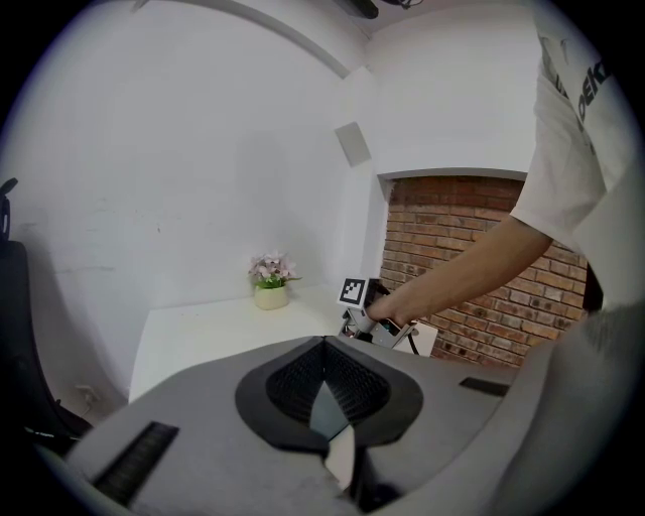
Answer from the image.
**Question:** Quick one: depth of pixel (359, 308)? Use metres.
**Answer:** About 0.273 metres

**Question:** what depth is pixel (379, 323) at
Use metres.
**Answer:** About 0.261 metres

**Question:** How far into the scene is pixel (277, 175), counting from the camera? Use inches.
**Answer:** About 23.4 inches

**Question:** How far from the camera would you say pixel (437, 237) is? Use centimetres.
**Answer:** About 73.3 centimetres

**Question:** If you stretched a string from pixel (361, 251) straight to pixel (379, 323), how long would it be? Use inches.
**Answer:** About 24.8 inches

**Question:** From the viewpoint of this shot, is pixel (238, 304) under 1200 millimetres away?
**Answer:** Yes

